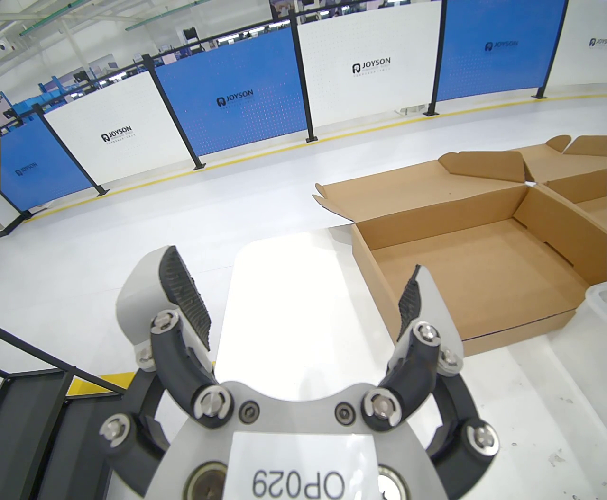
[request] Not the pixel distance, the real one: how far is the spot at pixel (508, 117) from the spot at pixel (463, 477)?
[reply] 3.49 m
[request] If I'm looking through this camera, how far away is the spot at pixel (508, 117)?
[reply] 2.23 m
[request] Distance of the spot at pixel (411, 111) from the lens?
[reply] 2.64 m
